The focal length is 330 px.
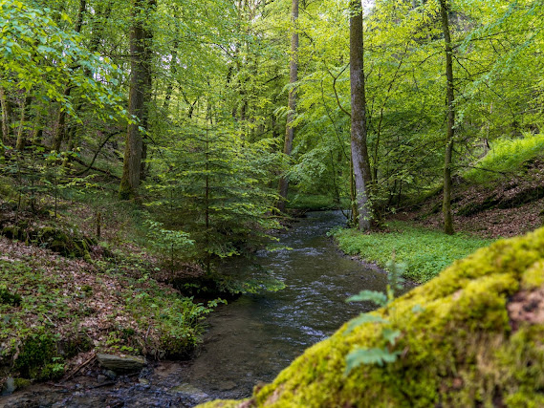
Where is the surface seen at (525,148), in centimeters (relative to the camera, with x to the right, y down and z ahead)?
(1244, -272, 1630)

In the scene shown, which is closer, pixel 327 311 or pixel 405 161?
pixel 327 311

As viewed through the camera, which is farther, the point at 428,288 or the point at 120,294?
the point at 120,294

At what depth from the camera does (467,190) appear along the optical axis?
52.6 ft

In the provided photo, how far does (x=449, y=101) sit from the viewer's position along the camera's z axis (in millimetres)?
11305

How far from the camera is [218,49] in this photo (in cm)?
1432

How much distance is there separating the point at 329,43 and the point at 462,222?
9.30 metres

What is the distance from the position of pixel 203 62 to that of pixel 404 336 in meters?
14.6

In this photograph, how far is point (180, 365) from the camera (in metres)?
4.73

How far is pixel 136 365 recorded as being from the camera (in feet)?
14.4

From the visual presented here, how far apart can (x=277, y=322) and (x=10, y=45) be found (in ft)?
19.1

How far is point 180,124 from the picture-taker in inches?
317

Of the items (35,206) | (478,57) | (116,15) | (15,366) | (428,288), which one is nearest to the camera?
(428,288)

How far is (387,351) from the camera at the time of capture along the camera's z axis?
1.31 m

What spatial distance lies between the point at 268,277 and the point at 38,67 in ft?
20.3

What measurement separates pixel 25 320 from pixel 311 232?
13198 mm

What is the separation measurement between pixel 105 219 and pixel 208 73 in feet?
30.2

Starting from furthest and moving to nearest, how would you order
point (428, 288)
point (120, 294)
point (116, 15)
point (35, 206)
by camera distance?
1. point (116, 15)
2. point (35, 206)
3. point (120, 294)
4. point (428, 288)

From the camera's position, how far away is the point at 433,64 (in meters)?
13.7

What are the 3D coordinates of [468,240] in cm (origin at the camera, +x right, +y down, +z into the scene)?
(607, 112, 1021)

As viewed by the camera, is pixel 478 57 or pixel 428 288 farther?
pixel 478 57

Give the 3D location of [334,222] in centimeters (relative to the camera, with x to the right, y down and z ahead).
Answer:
(366, 107, 1939)

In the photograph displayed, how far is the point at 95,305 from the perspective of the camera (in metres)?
5.28
